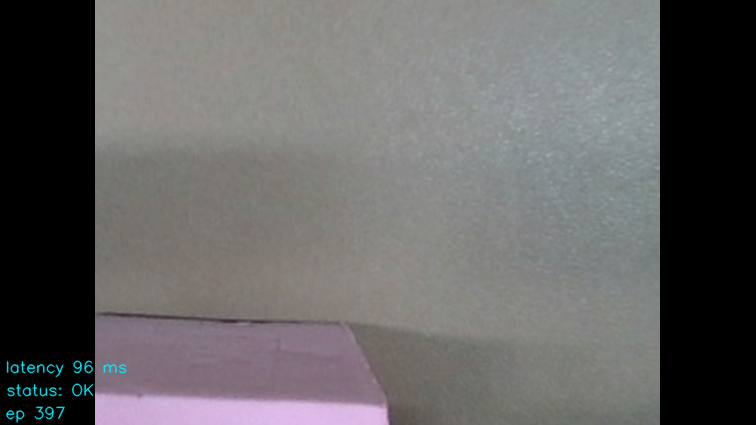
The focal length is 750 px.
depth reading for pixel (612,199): 7.1 inches.
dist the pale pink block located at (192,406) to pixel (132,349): 1.3 inches.
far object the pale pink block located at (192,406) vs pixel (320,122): Pixel (320,122).
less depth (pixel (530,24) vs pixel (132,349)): Pixel (132,349).
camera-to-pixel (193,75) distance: 6.7 inches.
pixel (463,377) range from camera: 7.1 inches.
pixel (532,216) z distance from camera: 7.0 inches.
